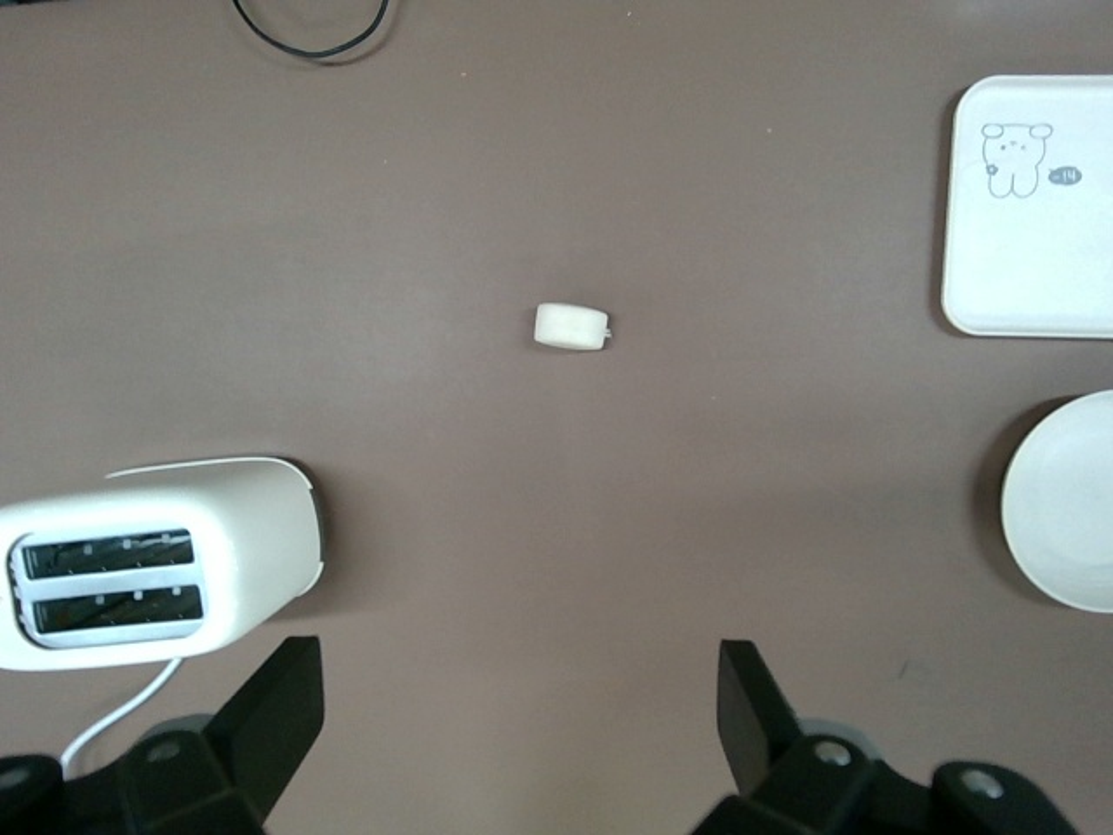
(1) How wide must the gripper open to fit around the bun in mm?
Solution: 39 millimeters.
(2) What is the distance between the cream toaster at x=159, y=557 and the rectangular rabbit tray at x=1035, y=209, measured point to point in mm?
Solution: 788 millimeters.
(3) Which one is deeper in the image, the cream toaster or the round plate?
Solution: The round plate.
